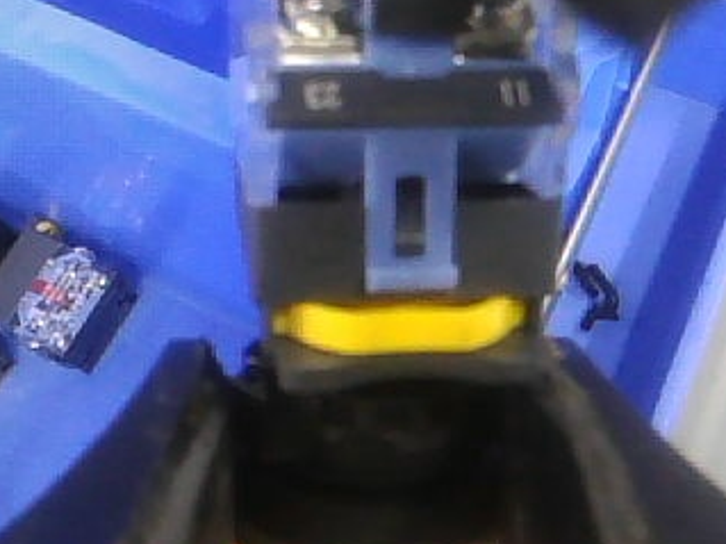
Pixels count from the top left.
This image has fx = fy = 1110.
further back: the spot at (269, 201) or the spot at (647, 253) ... spot at (647, 253)
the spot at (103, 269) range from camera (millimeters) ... 379
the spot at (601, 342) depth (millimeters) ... 918
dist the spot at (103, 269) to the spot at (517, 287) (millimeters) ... 291
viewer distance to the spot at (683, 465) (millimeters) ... 96
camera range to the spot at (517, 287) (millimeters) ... 107
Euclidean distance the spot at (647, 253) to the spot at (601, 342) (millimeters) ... 83
